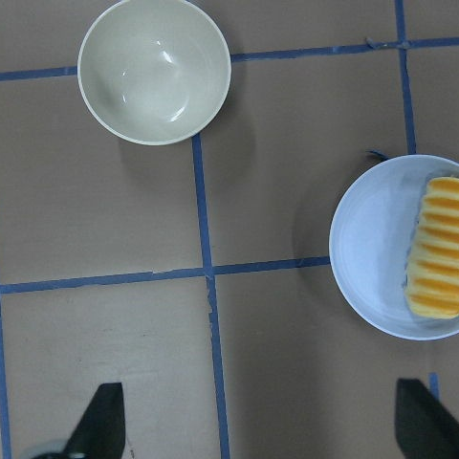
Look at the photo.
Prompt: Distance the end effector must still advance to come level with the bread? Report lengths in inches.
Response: About 12.1 inches

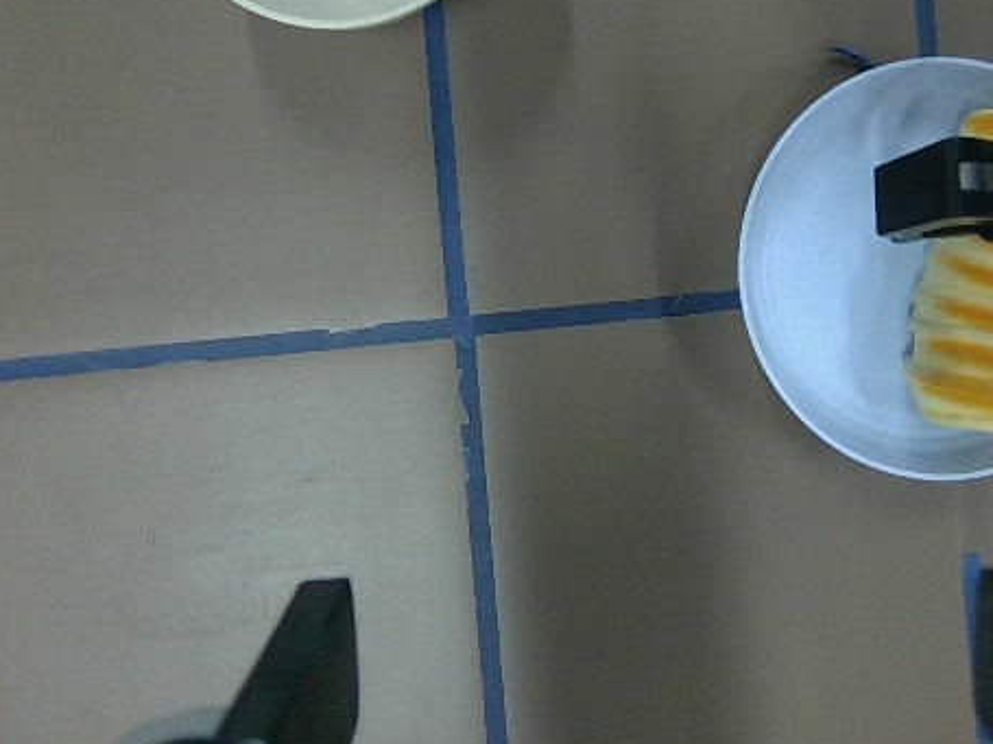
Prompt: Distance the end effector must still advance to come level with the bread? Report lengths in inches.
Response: About 12.0 inches

